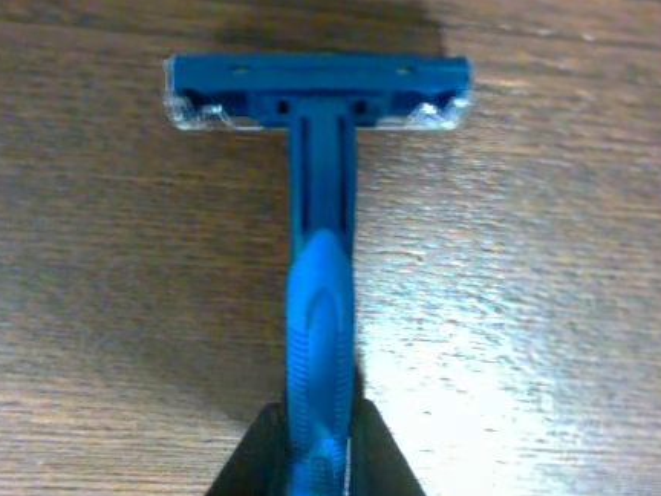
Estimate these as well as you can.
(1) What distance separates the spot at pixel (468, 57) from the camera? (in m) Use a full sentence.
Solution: The depth of the spot at pixel (468, 57) is 0.080 meters.
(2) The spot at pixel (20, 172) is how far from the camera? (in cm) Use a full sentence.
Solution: The distance between the lens and the spot at pixel (20, 172) is 7.8 centimeters.
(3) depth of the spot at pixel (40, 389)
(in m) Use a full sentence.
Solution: The depth of the spot at pixel (40, 389) is 0.092 meters.
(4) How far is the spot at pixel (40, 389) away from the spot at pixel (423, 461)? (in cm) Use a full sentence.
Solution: The direct distance between the spot at pixel (40, 389) and the spot at pixel (423, 461) works out to 7.8 centimeters.
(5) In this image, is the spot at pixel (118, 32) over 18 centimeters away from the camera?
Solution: no
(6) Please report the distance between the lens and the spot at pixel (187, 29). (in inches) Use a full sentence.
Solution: In camera coordinates, the spot at pixel (187, 29) has a depth of 2.9 inches.
